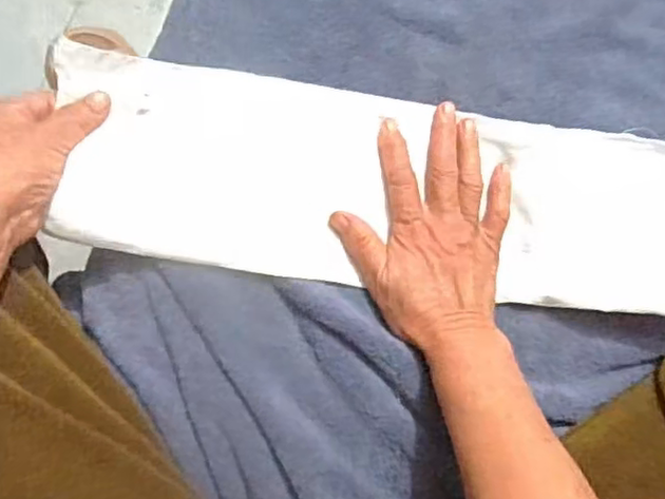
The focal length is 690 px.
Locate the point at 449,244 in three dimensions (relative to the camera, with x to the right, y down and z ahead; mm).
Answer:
(81, -4, 478)

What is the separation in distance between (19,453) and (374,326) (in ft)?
0.759

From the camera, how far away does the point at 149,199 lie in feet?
1.553

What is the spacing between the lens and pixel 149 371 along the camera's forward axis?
0.470 meters

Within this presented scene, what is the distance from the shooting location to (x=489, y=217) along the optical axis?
0.496m

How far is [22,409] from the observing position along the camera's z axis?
1.394ft

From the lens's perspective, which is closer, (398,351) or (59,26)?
(398,351)

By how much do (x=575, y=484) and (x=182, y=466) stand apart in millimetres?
248

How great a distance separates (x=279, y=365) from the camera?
46.9 centimetres

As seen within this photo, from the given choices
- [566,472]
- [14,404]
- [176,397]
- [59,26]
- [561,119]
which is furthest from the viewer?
[59,26]

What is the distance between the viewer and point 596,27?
20.66 inches

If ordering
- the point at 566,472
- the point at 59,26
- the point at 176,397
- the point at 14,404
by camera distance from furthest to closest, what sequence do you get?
the point at 59,26 > the point at 176,397 > the point at 14,404 > the point at 566,472

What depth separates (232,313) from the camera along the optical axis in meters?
0.467

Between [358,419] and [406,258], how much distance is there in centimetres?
11.4

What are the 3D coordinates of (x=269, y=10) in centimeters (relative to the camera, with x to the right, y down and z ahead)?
(-4.5, -17.2, 49.0)

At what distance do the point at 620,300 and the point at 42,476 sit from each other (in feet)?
1.281

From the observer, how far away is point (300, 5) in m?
0.489

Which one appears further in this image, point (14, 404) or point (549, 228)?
point (549, 228)

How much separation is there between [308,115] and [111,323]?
0.655ft

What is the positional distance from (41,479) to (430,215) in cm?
29.3

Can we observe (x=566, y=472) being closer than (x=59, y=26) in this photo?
Yes

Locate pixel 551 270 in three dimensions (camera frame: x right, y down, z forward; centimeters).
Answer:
(15.9, 1.5, 49.7)

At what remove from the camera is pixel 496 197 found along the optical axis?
19.64 inches
